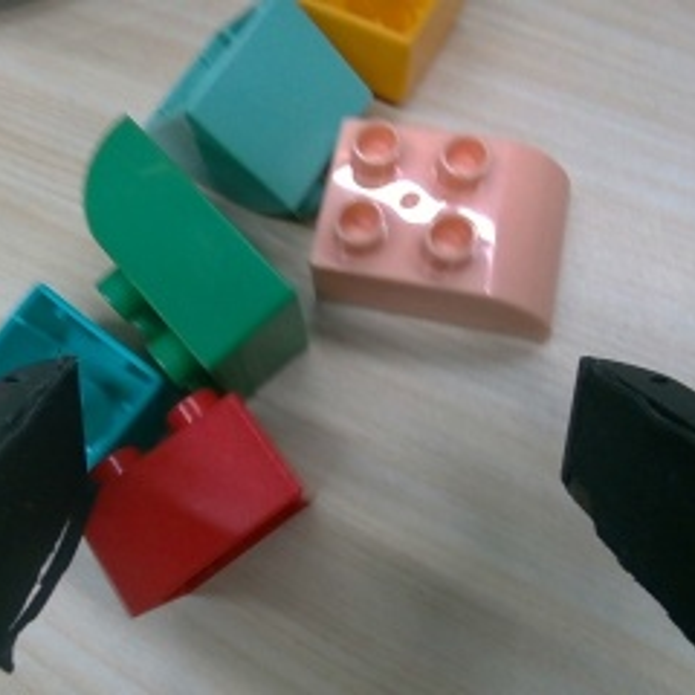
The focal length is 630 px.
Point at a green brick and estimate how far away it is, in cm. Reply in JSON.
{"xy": [186, 273], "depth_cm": 10.6}
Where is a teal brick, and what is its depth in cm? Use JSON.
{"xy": [267, 99], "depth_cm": 12.0}
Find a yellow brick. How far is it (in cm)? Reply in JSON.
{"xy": [392, 33], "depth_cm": 12.3}
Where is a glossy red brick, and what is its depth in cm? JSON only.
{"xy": [195, 490], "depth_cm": 10.3}
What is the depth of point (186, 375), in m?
0.107
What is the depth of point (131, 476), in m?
0.105
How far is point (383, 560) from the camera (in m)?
0.119
